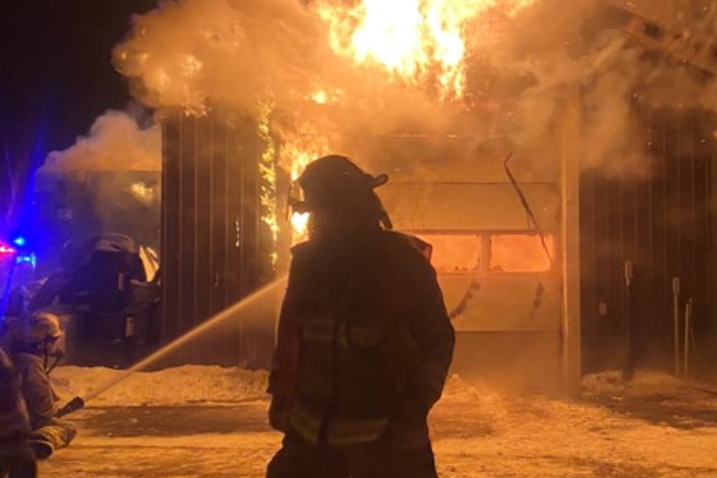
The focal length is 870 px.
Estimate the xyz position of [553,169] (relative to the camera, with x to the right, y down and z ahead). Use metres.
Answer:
(2.55, -0.91, 11.14)

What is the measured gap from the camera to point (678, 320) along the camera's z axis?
36.3ft

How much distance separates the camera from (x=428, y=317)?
11.3 feet

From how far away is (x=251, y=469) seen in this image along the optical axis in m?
6.96

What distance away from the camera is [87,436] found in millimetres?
8703

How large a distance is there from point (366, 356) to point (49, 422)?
330 cm

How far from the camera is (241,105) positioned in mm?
11220

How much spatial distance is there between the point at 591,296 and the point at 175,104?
5.89m

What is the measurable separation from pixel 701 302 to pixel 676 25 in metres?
3.70

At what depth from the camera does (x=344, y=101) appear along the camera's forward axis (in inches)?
421

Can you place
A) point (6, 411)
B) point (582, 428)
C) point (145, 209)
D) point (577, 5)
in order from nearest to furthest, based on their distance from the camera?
point (6, 411), point (582, 428), point (577, 5), point (145, 209)

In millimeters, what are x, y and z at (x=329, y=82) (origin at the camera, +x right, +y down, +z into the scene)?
(-327, -1877, 10585)

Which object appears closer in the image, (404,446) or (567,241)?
(404,446)

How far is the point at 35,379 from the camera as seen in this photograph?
5877mm

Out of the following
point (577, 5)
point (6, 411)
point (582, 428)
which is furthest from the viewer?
point (577, 5)

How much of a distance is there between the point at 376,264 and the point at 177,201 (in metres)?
8.64

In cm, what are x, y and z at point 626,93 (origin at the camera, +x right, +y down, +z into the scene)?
(349, -190, 1094)

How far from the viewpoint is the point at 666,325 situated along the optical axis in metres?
11.1

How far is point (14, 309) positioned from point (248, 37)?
14.4ft

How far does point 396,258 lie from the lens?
11.4 ft

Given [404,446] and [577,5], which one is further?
[577,5]

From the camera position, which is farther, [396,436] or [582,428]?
[582,428]

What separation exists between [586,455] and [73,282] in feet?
37.3
